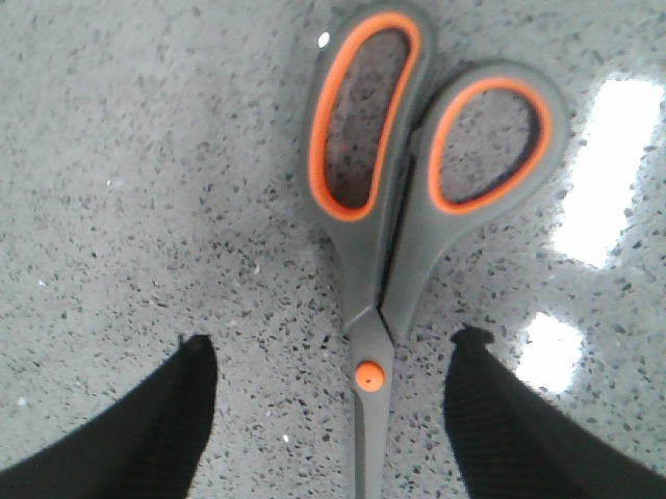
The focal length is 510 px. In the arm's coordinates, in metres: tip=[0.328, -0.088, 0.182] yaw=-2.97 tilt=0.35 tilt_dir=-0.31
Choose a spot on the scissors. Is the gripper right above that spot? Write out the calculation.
Scissors: at (389, 238)
Going straight down, the gripper lands at: (383, 297)
Error right in the image ≈ 0.000 m
Error up in the image ≈ 0.020 m
Image right, in the arm's axes = (cos(yaw), sin(yaw)) = (cos(-2.97), sin(-2.97)) = (-0.985, -0.171)
Image up, in the arm's axes = (-sin(yaw), cos(yaw)) = (0.171, -0.985)
Move = error right × image right + error up × image up = 0.000 × (-0.985, -0.171) + 0.020 × (0.171, -0.985) = (0.003, -0.020) m
New position = tip + move = (0.328, -0.088) + (0.003, -0.020) = (0.331, -0.108) m
Length of the move = √(0.003² + (-0.020)²) = 0.02022 m
Lined up (within 0.02 m)? 0.02022 ≥ 0.02, so no
